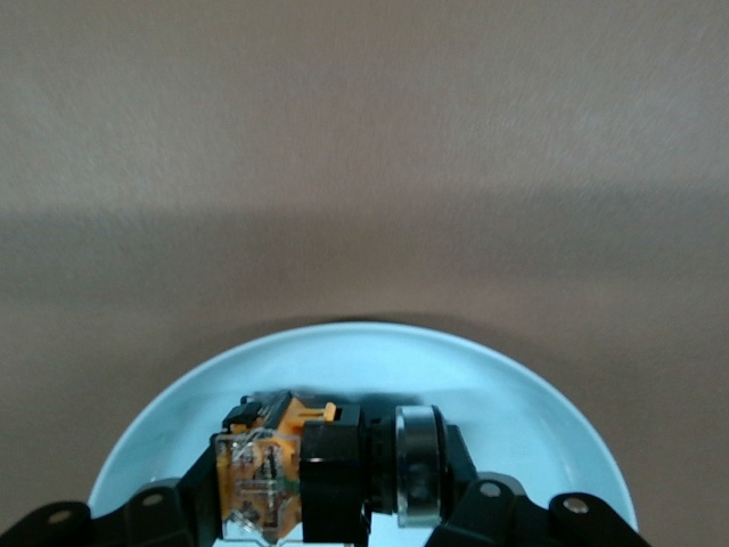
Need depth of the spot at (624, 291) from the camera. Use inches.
5.8 inches
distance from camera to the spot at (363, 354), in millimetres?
146 millimetres
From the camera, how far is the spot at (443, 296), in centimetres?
14.7 centimetres
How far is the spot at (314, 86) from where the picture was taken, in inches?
5.3 inches
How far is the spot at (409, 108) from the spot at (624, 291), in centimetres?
9.3 centimetres
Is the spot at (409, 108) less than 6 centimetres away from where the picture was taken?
no
